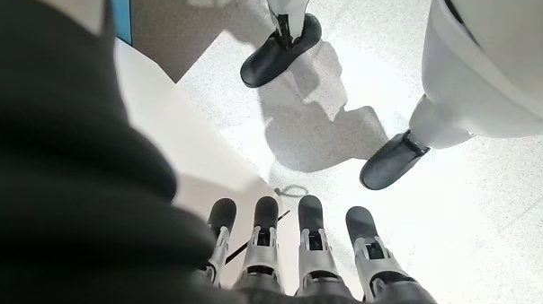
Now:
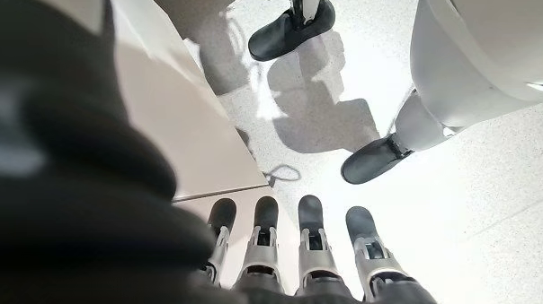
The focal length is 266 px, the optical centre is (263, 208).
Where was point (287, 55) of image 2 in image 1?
[281, 75]
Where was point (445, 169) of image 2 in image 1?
[470, 157]
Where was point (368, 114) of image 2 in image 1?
[376, 120]
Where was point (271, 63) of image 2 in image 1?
[266, 87]
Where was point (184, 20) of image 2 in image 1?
[174, 63]
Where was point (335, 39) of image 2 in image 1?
[326, 49]
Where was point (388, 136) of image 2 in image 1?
[404, 135]
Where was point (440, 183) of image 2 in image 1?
[467, 171]
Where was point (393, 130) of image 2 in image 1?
[407, 129]
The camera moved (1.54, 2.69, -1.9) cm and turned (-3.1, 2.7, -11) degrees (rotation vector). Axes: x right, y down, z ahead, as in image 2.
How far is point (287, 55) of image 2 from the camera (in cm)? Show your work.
Same point in image 1: (281, 75)
Lens distortion: small
Without the rotation = (281, 75) rotated by (3.1, -2.7, 11) degrees = (296, 62)
Disparity in x = 296 − 287 = 9 px, too small to triangulate
Depth ≈ 55.6 cm
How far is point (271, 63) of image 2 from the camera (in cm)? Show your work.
Same point in image 1: (266, 87)
Lens distortion: small
Without the rotation = (266, 87) rotated by (3.1, -2.7, 11) degrees = (278, 71)
Disparity in y = 71 − 63 = 8 px, too small to triangulate
Depth ≈ 56.3 cm
